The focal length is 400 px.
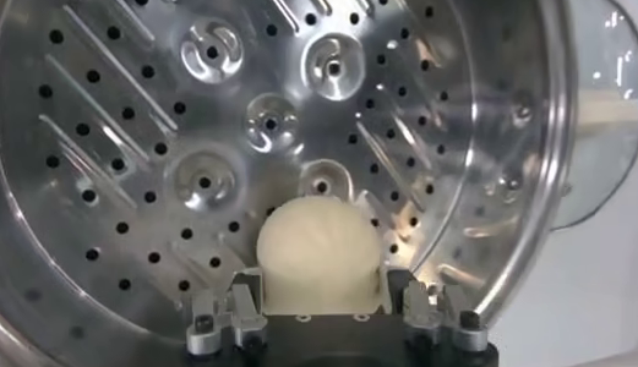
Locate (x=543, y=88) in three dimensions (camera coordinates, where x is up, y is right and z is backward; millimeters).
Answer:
(51, 120, -220)

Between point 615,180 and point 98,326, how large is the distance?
1.968 feet

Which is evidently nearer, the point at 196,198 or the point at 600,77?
the point at 196,198

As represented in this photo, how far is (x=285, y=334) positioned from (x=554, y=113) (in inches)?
7.08

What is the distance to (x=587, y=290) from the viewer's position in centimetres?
55.7

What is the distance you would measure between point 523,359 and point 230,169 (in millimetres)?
507

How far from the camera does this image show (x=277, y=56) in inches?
9.22

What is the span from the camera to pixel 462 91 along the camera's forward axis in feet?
0.897

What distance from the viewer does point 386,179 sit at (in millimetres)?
268

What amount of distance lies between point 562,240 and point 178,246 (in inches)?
19.55

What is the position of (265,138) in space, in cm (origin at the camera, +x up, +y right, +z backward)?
(2.6, -3.2, -23.8)

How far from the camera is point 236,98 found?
23.0 centimetres

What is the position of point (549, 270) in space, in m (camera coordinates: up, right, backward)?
(-0.113, 0.298, -0.530)

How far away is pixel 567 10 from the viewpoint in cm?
20.6

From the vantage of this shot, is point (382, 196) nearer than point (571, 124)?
No

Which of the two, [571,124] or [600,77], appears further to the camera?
[600,77]

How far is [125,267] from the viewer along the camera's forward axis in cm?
22.5

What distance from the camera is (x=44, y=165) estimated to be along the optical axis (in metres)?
0.205

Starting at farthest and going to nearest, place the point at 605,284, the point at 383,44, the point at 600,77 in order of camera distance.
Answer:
1. the point at 605,284
2. the point at 600,77
3. the point at 383,44

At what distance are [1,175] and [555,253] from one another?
1.900ft

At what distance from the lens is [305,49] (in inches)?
9.39

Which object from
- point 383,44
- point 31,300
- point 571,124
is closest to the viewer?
point 31,300
